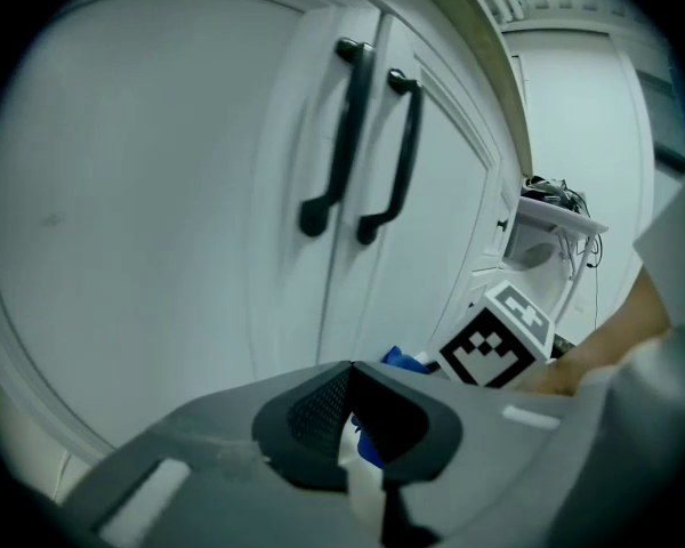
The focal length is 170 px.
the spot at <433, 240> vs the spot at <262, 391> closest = spot at <262, 391>
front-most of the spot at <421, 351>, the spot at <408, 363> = spot at <408, 363>
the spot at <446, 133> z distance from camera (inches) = 4.7
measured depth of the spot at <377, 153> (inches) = 3.6
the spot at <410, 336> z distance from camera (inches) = 9.2
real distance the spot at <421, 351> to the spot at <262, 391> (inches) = 12.3
